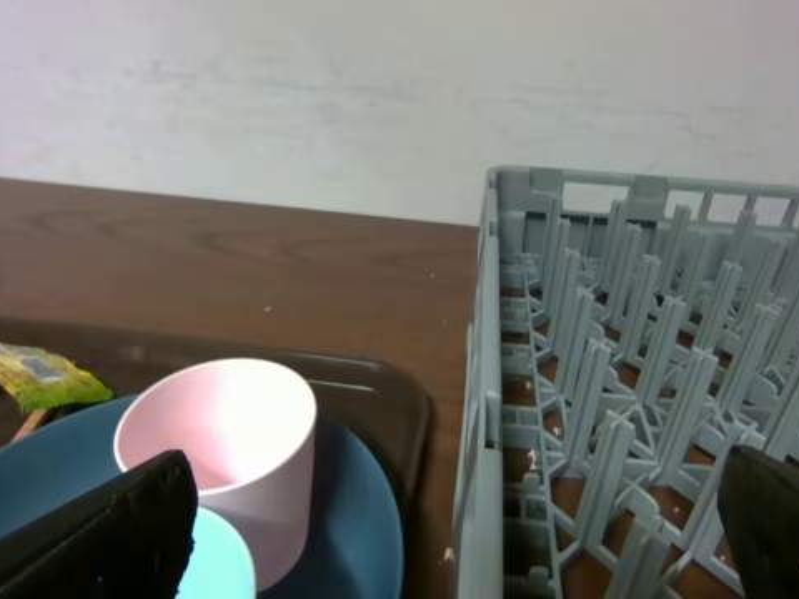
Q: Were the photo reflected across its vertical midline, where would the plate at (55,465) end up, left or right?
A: right
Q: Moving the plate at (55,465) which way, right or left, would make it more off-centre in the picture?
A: left
